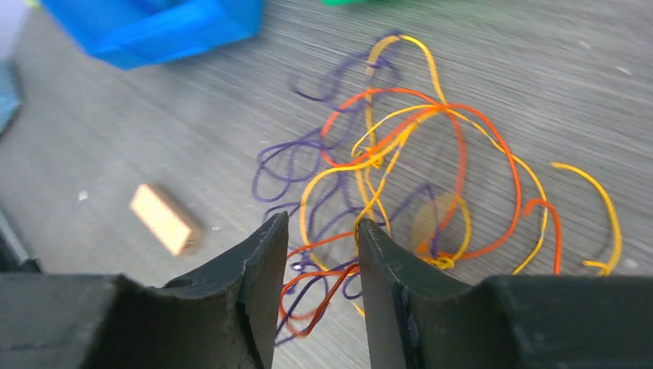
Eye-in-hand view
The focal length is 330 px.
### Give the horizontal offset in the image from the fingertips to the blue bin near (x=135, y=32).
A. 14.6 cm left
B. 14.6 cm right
A

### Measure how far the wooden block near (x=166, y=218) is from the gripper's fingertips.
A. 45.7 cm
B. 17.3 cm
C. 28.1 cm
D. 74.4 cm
B

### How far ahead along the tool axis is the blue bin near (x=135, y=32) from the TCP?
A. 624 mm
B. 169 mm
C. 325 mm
B

